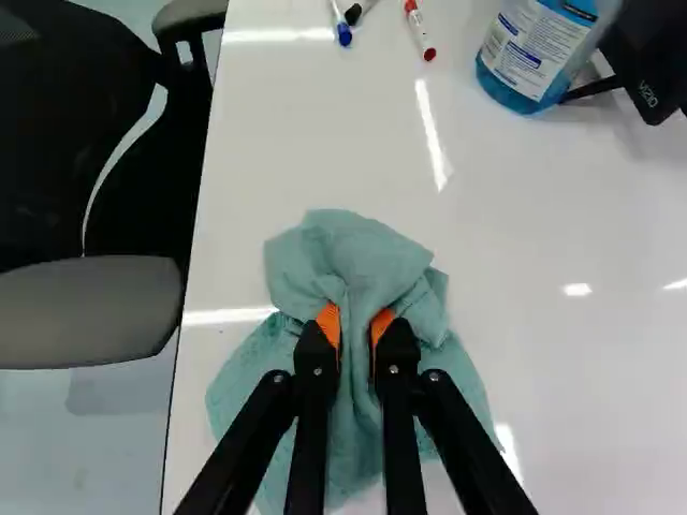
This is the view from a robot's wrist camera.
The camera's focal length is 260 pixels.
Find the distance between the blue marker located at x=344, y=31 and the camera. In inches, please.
About 13.1in.
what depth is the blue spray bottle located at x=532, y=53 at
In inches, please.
Maybe 9.9in.
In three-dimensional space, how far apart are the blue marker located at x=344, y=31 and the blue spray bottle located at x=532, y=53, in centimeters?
Roughly 23.0cm.
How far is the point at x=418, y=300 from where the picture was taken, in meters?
Its depth is about 0.178m.
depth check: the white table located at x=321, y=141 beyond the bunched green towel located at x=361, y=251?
Yes
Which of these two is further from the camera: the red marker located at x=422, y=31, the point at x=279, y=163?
The red marker located at x=422, y=31 is further away.
